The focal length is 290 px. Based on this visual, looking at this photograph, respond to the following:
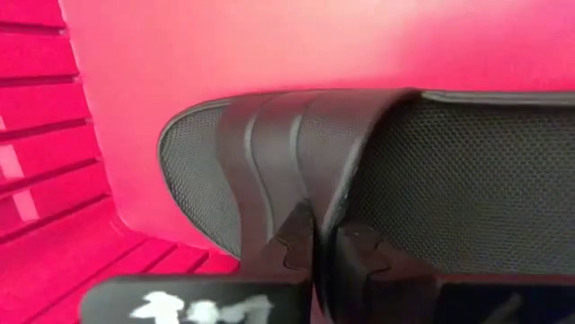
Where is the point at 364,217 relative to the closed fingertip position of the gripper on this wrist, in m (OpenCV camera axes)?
(0.024, 0.006, 0.023)

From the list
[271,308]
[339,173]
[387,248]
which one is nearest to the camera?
[271,308]

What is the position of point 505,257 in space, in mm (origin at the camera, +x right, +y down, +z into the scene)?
(93, 40, 123)

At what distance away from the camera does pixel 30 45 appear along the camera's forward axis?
0.18 m

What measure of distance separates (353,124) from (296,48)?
0.243ft

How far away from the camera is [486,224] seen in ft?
0.40

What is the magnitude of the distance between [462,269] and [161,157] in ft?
0.54

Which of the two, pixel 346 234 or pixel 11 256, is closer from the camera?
pixel 346 234

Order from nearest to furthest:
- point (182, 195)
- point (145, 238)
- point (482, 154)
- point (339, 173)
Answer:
point (339, 173) → point (482, 154) → point (182, 195) → point (145, 238)

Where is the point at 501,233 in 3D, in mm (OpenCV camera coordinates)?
(90, 29, 121)

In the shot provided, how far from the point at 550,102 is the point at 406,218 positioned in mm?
68

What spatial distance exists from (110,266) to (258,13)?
0.612 feet

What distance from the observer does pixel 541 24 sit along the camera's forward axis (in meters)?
0.11

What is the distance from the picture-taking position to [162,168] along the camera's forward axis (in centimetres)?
17.1

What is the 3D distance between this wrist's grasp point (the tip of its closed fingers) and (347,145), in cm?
3.1

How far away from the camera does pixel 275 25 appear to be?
15.0 centimetres

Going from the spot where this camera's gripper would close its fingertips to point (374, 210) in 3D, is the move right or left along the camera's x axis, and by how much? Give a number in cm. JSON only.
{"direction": "right", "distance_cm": 2.8}

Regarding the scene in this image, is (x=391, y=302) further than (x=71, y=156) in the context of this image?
No

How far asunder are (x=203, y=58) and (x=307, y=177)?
0.11 metres

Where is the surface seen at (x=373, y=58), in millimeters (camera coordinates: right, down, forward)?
(41, -50, 139)

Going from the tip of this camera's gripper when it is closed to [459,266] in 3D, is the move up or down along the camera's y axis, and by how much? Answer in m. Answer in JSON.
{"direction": "down", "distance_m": 0.028}

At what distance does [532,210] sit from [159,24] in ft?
0.69

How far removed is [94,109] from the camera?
0.699 feet

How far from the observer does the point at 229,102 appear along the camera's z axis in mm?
148

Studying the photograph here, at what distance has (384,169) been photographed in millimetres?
126

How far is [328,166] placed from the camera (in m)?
0.10

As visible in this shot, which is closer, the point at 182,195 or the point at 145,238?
the point at 182,195
